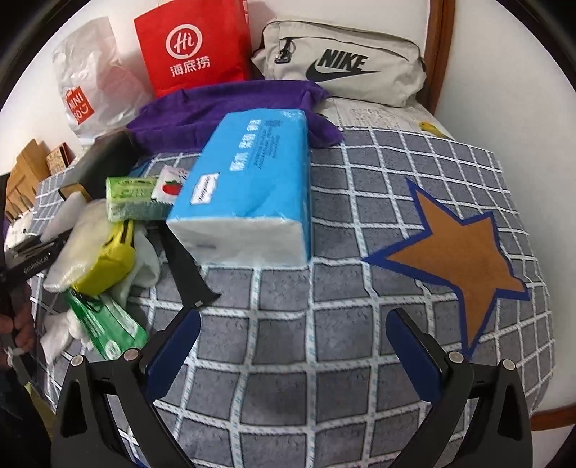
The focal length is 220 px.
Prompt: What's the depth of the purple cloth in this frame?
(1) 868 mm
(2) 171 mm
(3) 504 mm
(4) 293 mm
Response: 4

